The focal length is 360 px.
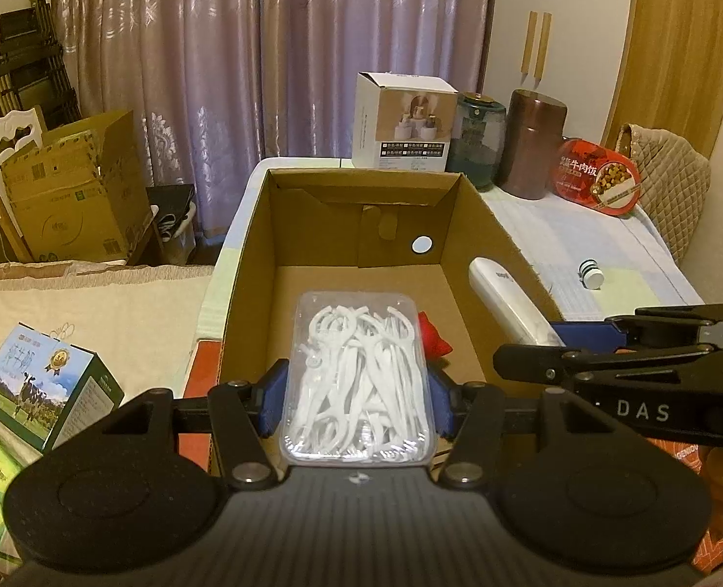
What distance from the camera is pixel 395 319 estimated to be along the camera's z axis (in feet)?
0.52

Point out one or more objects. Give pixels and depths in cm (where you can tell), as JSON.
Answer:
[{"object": "white carton", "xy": [404, 121], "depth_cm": 50.9}, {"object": "open cardboard box", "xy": [485, 228], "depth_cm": 32.8}, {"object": "brown canister", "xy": [534, 143], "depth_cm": 56.4}, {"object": "small white bottle", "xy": [590, 274], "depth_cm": 43.7}, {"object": "red food tin", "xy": [597, 177], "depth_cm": 59.7}, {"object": "green glass jar", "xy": [480, 138]}]

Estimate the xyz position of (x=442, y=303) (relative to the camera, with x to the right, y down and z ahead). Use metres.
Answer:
(0.092, 0.012, 0.408)

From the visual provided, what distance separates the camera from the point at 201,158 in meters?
1.44

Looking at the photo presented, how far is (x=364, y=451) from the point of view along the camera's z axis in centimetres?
11.1

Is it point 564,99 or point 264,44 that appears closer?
point 564,99

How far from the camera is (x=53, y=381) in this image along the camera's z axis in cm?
42.5

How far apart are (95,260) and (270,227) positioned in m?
0.86

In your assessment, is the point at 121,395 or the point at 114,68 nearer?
the point at 121,395

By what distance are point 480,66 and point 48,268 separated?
171.4 cm

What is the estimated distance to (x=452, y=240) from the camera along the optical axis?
1.354 ft

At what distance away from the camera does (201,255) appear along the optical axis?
5.183 feet

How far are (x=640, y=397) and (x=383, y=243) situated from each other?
352 mm

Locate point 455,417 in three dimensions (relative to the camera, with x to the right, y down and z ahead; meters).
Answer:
(0.028, 0.038, 0.103)

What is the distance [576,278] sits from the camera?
1.523ft

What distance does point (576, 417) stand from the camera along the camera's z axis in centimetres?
7.9

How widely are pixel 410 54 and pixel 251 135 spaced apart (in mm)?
736

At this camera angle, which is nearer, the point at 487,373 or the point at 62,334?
the point at 487,373
